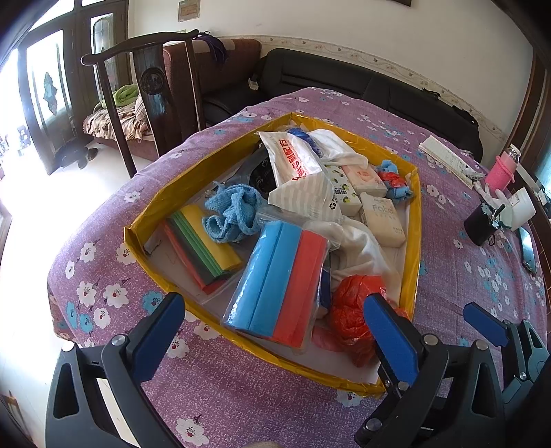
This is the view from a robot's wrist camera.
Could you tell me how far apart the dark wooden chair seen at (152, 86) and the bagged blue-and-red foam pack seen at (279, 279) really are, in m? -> Approximately 0.779 m
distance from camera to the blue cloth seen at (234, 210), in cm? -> Approximately 16.0 cm
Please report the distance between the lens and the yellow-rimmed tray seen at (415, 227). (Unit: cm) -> Approximately 19.1 cm
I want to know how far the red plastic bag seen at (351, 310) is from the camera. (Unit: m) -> Approximately 0.135 m
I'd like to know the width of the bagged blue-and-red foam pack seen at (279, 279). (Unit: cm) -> Approximately 4.8 cm
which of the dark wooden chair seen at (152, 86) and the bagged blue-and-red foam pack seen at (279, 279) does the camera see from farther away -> The dark wooden chair
